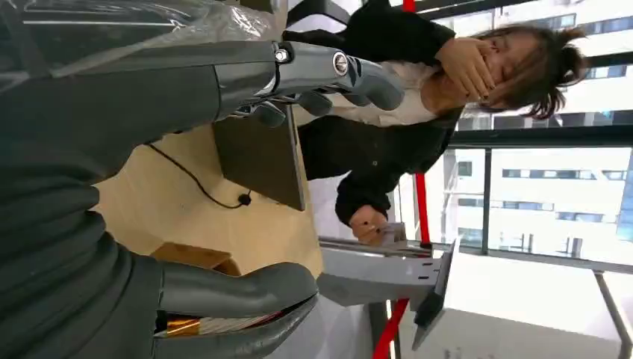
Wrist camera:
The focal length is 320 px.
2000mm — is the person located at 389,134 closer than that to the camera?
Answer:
yes
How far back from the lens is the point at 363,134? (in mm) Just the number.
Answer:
847
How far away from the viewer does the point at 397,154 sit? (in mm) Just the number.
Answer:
849
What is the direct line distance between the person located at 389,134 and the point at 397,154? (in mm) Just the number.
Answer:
56
